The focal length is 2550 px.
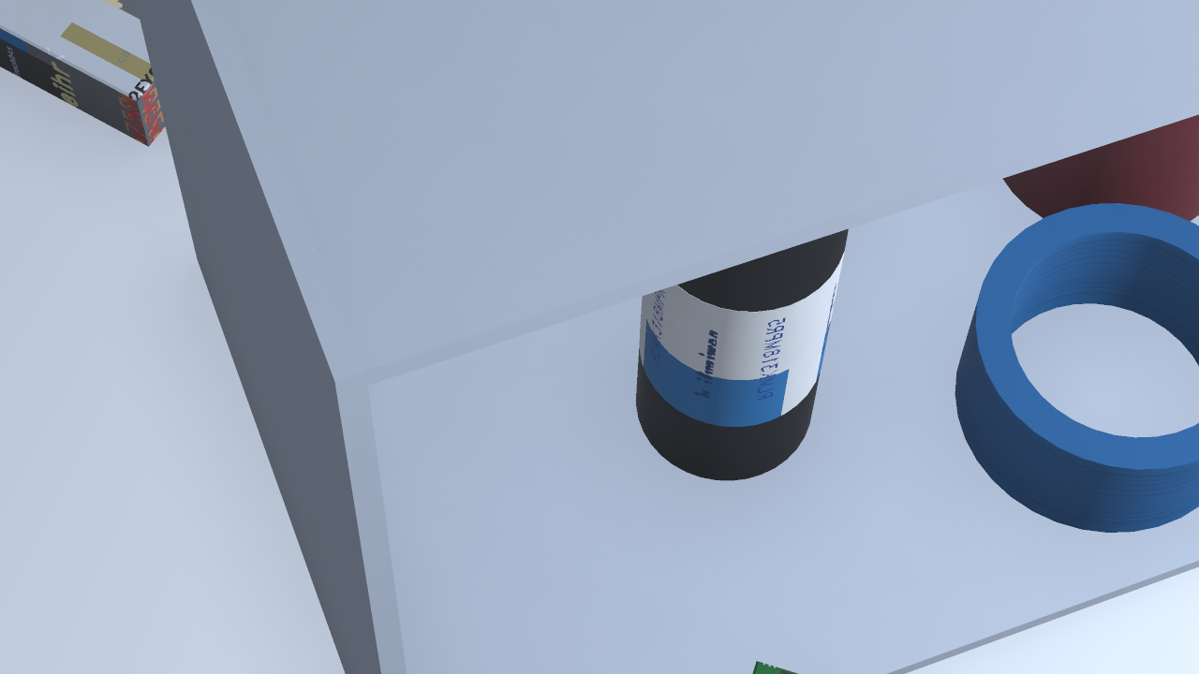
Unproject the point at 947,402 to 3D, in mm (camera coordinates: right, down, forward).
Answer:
(118, 22, 864)

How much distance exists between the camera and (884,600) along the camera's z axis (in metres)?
0.829

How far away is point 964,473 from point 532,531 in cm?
14.6

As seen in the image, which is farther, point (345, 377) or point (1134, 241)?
point (1134, 241)

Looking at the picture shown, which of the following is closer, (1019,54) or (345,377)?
(345,377)

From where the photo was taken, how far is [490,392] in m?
0.863

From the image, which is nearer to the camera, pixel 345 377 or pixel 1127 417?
pixel 345 377

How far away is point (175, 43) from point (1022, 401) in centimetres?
30.6

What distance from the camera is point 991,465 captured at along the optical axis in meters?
0.845

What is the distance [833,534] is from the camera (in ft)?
2.755

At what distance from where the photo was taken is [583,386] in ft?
2.837

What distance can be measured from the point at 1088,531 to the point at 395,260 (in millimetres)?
382

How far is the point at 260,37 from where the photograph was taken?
55.6 cm

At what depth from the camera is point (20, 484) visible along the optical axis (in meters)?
0.851

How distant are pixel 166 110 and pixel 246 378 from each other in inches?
3.74

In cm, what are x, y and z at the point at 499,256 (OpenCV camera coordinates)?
(-2.1, -1.7, 53.0)

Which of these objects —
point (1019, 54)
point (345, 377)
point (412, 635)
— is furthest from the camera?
point (412, 635)

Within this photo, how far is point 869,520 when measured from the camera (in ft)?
2.764

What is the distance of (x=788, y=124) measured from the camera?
1.796 ft

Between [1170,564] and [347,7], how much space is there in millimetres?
396

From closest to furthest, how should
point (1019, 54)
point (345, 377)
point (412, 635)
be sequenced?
point (345, 377)
point (1019, 54)
point (412, 635)

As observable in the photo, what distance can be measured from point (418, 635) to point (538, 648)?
0.128 ft

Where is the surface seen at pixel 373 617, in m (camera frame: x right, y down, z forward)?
(-0.055, 0.069, 0.624)
